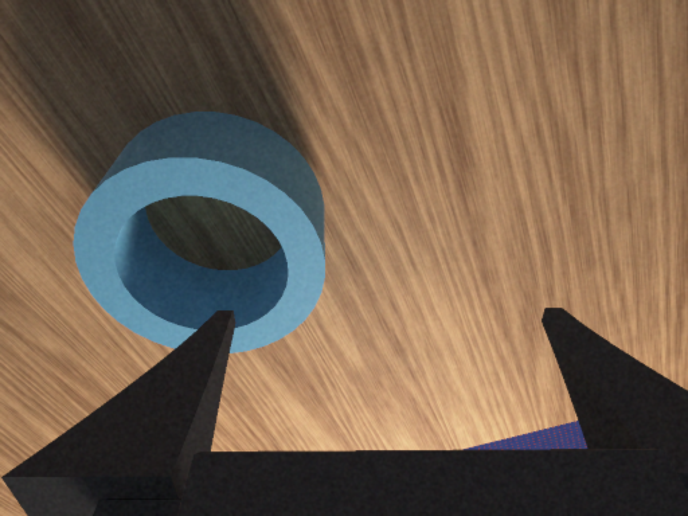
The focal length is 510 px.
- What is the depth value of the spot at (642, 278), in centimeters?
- roughly 30.6 centimeters
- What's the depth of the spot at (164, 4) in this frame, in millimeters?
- roughly 209 millimeters
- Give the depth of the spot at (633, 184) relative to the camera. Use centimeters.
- roughly 26.7 centimeters
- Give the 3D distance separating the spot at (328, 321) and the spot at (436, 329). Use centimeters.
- roughly 6.9 centimeters
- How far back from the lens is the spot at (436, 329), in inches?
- roughly 12.8 inches
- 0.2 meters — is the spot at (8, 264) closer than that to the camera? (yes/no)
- no
